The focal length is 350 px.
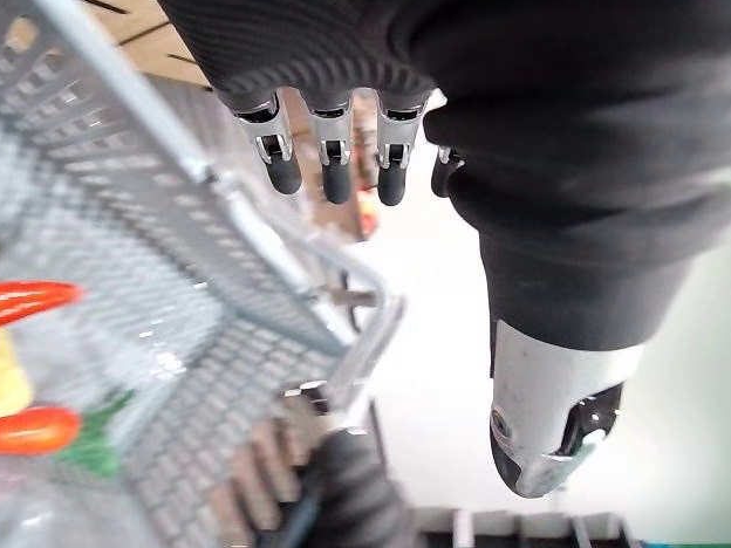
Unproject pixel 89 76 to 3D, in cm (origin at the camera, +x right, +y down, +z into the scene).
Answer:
(-14.2, -10.1, 18.9)

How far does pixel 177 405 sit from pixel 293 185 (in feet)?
1.053

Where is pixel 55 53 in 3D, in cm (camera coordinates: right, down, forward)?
(-15.6, -11.1, 18.4)

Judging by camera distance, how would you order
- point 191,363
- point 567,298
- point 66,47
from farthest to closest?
point 191,363, point 66,47, point 567,298

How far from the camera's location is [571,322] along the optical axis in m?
0.065

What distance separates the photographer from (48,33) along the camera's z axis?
0.174 metres

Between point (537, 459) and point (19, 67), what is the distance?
32.8 centimetres

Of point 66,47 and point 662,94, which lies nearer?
point 662,94

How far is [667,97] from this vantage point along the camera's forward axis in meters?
0.037

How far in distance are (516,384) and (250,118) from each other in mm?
133

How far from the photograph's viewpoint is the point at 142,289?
0.377 meters

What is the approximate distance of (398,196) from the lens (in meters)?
0.205

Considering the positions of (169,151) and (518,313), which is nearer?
(518,313)

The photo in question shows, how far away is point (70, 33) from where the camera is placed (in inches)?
6.74

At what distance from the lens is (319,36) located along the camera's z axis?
0.077 meters

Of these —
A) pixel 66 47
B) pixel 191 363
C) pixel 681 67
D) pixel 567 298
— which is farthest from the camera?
pixel 191 363

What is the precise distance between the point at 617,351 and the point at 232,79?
0.113 m

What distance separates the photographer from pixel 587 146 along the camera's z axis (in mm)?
41

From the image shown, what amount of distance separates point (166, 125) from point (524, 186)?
0.217 meters

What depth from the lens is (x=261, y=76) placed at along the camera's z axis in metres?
0.097

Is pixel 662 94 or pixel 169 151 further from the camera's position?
pixel 169 151

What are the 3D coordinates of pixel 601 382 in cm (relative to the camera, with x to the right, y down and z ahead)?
(4.6, 2.1, 6.7)

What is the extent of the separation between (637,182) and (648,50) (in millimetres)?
15
